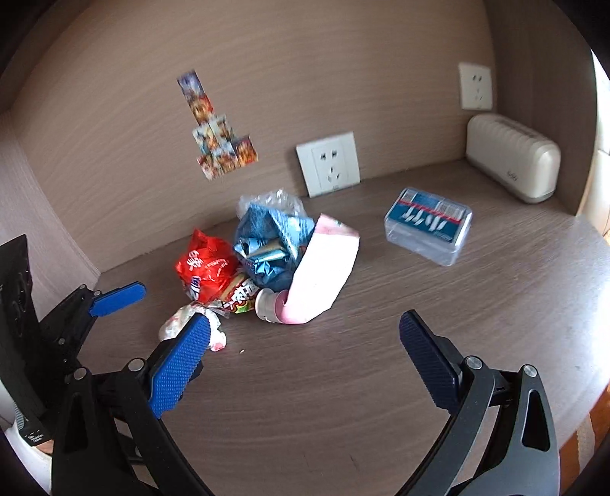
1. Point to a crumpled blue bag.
<267, 244>
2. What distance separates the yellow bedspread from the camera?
I can't answer that: there isn't a yellow bedspread in the photo.
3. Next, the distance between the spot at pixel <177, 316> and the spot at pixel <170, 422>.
0.110 m
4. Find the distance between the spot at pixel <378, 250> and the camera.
0.244 m
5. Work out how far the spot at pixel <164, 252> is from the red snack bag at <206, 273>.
0.224 m
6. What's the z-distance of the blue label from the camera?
0.203 m
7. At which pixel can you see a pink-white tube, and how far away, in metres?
<324, 271>, 0.204 m
